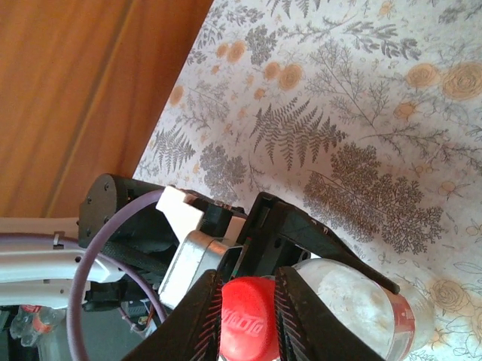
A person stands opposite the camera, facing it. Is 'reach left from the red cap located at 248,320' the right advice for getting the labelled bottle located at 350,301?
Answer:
yes
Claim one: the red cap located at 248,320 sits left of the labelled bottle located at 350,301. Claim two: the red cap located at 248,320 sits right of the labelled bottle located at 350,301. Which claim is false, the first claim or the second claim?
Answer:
the second claim
